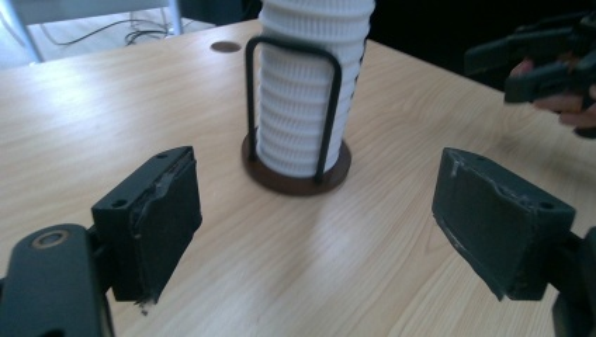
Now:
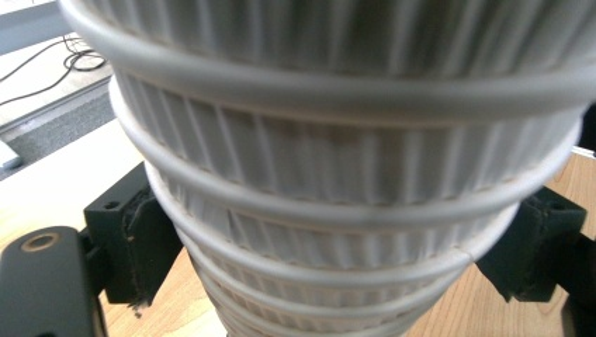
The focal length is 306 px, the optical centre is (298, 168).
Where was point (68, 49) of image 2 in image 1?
[132, 27]
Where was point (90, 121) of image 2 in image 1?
hidden
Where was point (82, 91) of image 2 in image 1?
hidden
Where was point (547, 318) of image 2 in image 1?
hidden
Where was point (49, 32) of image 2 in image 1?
[123, 7]
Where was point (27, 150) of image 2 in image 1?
hidden
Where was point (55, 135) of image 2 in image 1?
hidden
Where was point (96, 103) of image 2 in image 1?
hidden
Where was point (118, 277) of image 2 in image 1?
on the gripper
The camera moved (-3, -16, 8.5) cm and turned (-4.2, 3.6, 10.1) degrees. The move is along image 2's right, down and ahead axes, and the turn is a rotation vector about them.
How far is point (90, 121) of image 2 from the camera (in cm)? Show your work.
Same point in image 1: hidden, so can't triangulate
Depth by eye ≈ 141.0 cm
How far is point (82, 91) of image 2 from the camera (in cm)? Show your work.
Same point in image 1: hidden, so can't triangulate
Depth by eye ≈ 157.3 cm
